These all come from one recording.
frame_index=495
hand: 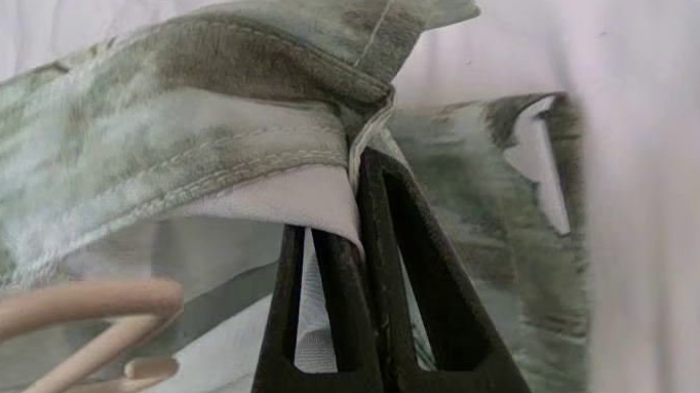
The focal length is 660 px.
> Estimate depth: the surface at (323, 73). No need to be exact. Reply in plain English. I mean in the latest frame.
About 13 cm.
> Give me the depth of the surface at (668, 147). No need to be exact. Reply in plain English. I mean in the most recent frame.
About 19 cm from the camera.
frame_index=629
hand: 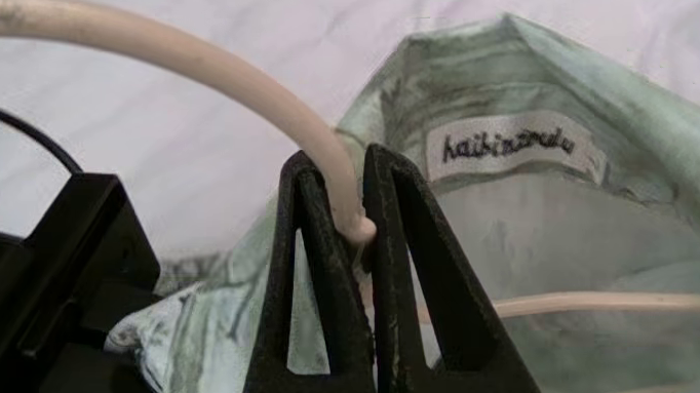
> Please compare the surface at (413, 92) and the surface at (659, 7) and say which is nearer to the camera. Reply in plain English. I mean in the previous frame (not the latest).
Pretty sure it's the surface at (659, 7).
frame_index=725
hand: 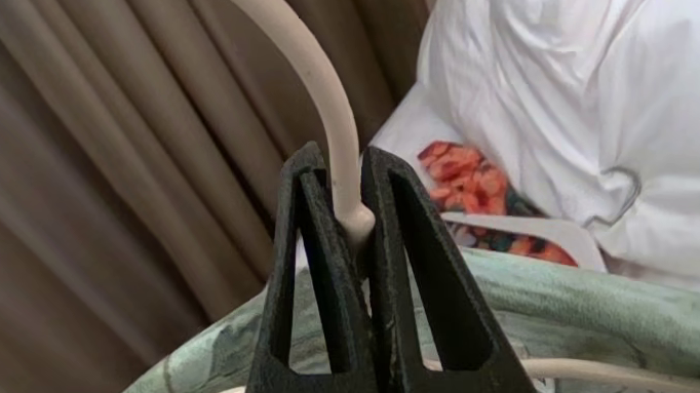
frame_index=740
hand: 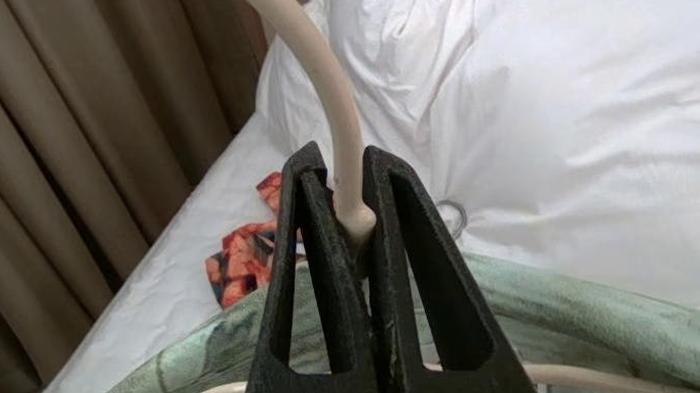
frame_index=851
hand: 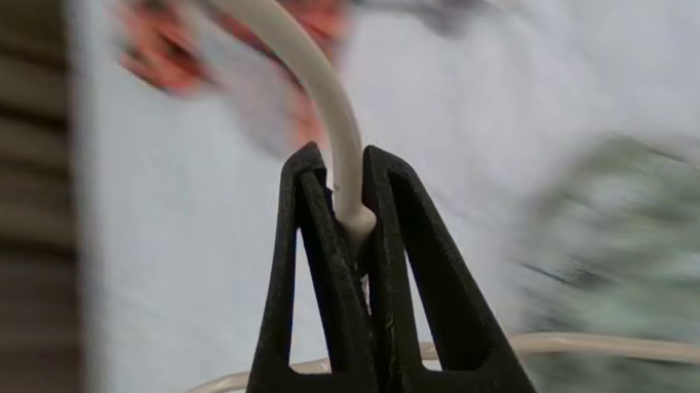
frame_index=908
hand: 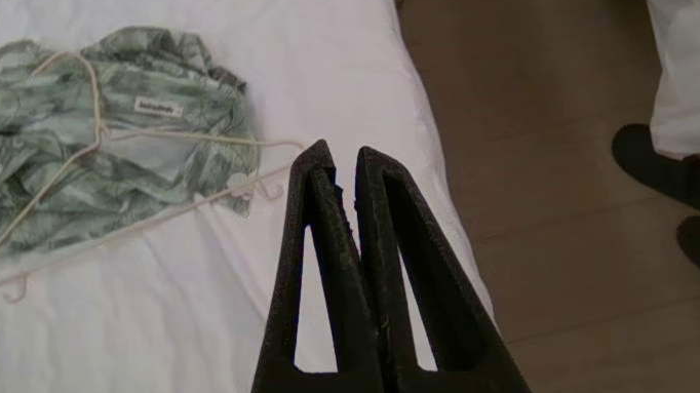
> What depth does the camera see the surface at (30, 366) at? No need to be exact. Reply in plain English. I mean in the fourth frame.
Somewhere near 180 cm.
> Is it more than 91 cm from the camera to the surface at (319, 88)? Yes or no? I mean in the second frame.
no
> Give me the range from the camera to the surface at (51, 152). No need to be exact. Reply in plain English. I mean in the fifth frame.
Around 155 cm.
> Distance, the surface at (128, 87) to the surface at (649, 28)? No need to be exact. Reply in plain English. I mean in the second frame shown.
42 cm or so.
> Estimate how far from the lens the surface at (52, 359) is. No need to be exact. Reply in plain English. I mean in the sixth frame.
Estimated at 66 cm.
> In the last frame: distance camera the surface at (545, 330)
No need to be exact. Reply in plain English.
Looks like 121 cm.
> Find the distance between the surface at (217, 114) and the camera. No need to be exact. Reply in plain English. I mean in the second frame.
Close to 54 cm.
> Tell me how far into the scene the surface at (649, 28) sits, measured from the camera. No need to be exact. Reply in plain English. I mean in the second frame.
Its depth is about 48 cm.
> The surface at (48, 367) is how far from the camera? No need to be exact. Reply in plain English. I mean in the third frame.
It's about 170 cm away.
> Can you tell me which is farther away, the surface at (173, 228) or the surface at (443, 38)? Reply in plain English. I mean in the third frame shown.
I'd go with the surface at (173, 228).
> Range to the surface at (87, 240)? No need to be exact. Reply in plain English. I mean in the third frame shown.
Somewhere near 172 cm.
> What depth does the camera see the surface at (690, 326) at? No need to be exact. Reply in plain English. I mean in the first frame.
Maybe 19 cm.
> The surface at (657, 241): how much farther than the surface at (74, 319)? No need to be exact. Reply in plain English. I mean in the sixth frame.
Around 59 cm deeper.
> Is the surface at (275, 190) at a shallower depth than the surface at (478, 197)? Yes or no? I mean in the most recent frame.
yes
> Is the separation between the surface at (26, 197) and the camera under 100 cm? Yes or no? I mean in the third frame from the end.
no
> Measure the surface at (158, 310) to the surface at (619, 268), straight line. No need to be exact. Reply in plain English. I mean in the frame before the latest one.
roughly 56 cm
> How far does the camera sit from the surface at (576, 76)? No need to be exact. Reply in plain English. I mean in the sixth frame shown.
140 cm from the camera.
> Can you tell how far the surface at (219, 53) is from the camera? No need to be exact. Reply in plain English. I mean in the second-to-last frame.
About 76 cm from the camera.
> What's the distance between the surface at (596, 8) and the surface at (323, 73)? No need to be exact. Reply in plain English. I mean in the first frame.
12 cm
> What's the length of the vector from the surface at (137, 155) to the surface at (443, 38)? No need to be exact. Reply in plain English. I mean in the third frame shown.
About 82 cm apart.
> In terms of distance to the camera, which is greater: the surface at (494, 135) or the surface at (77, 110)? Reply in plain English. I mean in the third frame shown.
Probably the surface at (77, 110).
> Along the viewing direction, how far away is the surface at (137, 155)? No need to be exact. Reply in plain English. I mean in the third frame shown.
About 161 cm from the camera.
